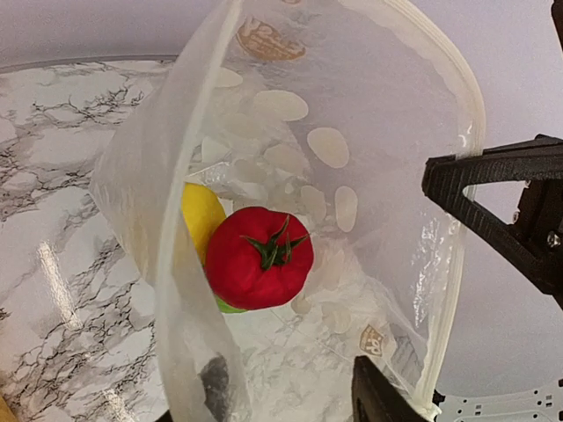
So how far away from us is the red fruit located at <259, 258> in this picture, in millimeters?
207
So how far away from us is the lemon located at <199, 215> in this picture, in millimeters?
220
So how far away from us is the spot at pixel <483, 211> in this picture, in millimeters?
109
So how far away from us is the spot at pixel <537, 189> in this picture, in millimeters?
105
